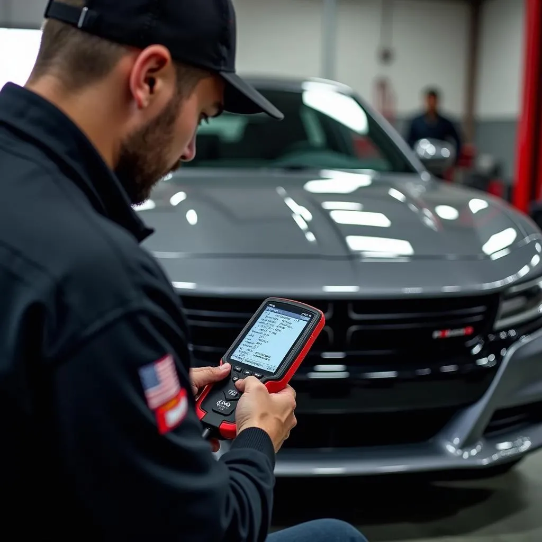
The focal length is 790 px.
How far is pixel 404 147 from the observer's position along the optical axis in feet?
11.2

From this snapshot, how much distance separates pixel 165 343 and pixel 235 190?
6.73 feet

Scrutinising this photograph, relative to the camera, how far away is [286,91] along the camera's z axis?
347cm

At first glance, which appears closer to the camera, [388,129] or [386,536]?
[386,536]

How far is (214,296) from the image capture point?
6.66 ft

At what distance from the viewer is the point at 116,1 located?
2.60 ft

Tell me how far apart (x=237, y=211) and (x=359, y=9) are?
12.0 metres

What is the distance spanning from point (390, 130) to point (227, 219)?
1.38m

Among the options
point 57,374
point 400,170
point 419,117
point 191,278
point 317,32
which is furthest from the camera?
point 317,32

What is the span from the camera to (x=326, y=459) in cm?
205

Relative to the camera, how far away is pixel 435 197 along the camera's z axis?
9.20ft

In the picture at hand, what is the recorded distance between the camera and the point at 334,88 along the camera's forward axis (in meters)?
3.60

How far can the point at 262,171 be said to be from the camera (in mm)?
3119

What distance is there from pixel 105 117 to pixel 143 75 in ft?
0.18

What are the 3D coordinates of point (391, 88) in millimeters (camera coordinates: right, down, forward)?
(2118, -3217, 13859)

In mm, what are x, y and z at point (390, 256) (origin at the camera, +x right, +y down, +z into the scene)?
(332, -39, 2180)

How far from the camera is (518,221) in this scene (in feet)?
8.48

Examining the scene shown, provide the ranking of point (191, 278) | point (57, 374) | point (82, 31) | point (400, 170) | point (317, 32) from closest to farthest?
point (57, 374)
point (82, 31)
point (191, 278)
point (400, 170)
point (317, 32)

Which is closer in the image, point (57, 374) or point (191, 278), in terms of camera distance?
point (57, 374)

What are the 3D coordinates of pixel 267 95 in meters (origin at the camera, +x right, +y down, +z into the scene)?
(-0.02, -0.77, 3.43)

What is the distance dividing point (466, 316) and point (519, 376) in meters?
0.23

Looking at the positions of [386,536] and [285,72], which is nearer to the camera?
[386,536]

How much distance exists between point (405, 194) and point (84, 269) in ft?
7.41
